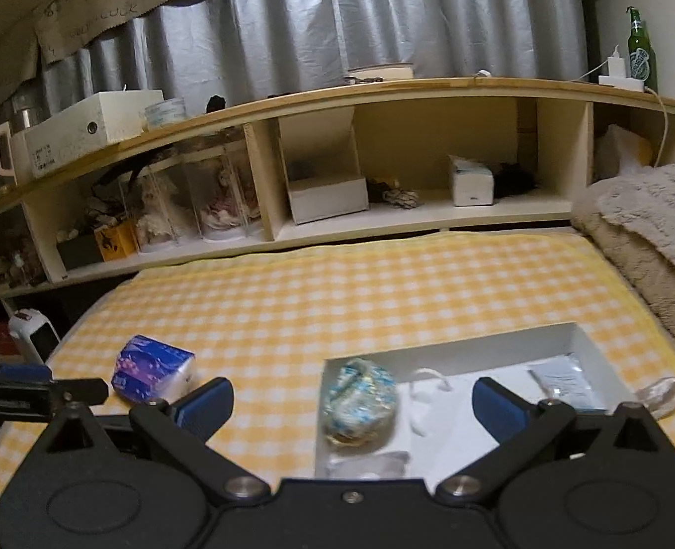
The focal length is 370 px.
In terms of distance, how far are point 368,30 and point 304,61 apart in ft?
0.605

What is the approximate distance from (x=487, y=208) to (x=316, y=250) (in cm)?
37.8

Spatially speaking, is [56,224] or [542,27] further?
[56,224]

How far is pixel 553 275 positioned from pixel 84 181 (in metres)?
1.237

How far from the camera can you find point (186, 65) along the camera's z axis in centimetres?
85.2

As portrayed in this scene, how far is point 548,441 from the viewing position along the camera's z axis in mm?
69

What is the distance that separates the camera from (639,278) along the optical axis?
1.463 ft

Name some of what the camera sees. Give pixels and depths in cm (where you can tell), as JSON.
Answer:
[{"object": "white box", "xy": [582, 335], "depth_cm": 36.6}, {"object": "white cloth", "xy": [440, 406], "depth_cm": 37.5}, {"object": "small clear bag", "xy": [661, 393]}, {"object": "beige blanket", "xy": [670, 241], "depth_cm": 37.0}, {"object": "clear packet", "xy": [559, 383]}, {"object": "tissue pack", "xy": [154, 376], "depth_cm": 40.7}]

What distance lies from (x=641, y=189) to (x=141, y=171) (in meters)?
1.000

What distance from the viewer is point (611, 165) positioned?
0.719 metres

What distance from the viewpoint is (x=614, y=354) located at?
37.6cm

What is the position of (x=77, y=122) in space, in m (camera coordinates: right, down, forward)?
(-0.544, -0.321, 0.583)

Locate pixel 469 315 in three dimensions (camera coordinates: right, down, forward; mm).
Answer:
(186, 57, 496)

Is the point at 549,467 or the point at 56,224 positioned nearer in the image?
the point at 549,467

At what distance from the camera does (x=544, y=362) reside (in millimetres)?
393

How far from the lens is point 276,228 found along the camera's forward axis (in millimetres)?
761

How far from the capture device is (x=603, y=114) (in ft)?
2.486

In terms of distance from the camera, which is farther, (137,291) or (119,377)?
(137,291)
